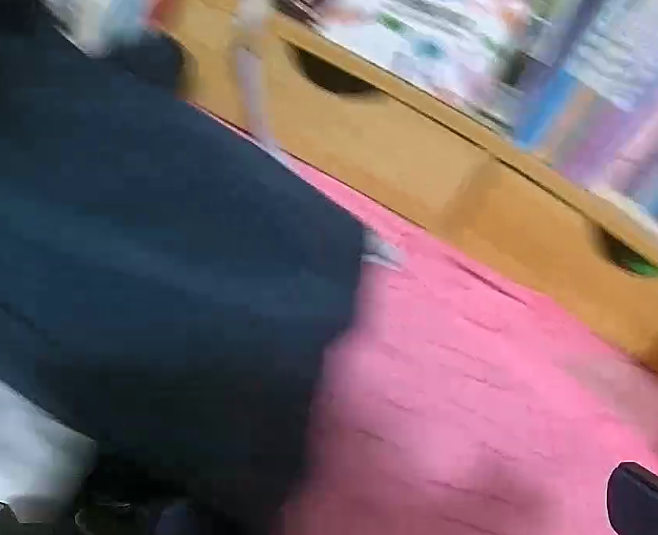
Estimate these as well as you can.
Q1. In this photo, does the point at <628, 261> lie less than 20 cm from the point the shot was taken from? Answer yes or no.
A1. no

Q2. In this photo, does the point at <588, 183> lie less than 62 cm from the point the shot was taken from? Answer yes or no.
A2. yes

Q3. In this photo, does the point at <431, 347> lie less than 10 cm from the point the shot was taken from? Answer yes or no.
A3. no

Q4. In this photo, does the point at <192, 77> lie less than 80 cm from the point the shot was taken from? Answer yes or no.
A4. yes

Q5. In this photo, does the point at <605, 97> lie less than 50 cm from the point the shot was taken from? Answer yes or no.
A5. yes

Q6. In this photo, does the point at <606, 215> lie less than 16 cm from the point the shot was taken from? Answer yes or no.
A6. no

